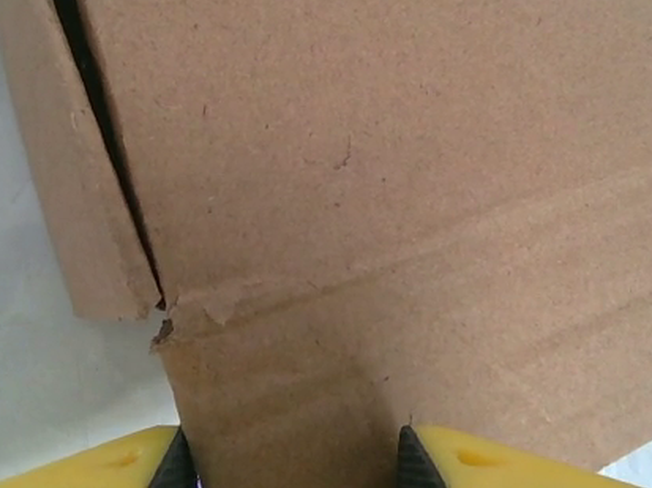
sideways + vertical offset from gripper axis to the dark slit at [79, 49]
Reply in plain English.
The horizontal and vertical correction to target the dark slit at [79, 49] is 2.8 cm to the left and 5.8 cm up.
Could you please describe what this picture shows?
It is a close-up of creased brown cardboard with a narrow flap at the left, above a pale surface, with yellow and black gripper fingers at the bottom edge.
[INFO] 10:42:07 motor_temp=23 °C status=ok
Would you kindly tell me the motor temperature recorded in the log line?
The recorded motor temperature is 23 °C.
How far apart sideways are the gripper tips and the pressed lines at [553, 270], and in what direction? Reply in plain English.
Taken left-right from the claw, the pressed lines at [553, 270] are located 4.5 cm to the right.
If the end effector should aim straight at the little tear at [174, 315], what in-plane move is needed? Reply in plain English.
In the plane normal to the approach direction, the tool must move to align with the little tear at [174, 315] by 1.5 cm to the left and 2.8 cm up.
Quick one: in the hand's frame, is the pressed lines at [553, 270] up or down from the tool line, and how far? Reply in plain English.
The TCP, moving up or down in the tool frame to center on the pressed lines at [553, 270], needs to go 1.8 cm up.
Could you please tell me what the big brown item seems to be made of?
It seems to be made of cardboard.
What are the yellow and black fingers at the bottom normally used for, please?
Gripping and holding objects
